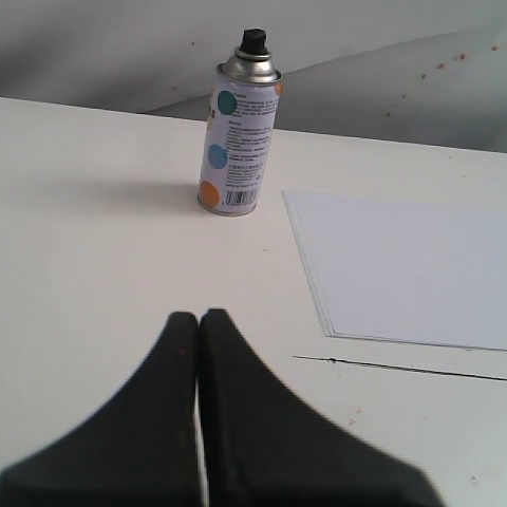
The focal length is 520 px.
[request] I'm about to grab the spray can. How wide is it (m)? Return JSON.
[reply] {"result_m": 0.059}
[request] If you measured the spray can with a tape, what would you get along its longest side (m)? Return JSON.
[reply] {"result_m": 0.169}
